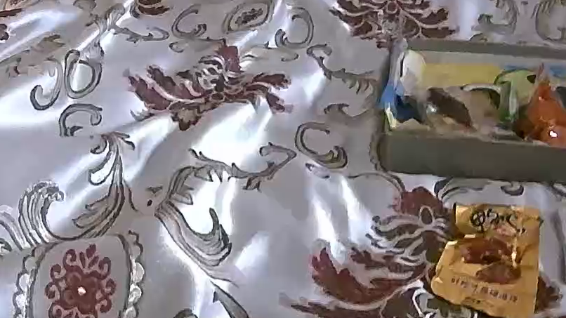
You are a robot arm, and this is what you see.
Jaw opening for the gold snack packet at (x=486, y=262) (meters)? 0.062 m
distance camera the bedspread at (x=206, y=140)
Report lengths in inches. 13.6 in
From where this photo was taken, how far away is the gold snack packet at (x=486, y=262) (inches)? 12.2 in
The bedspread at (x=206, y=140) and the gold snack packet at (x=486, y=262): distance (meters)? 0.199 m
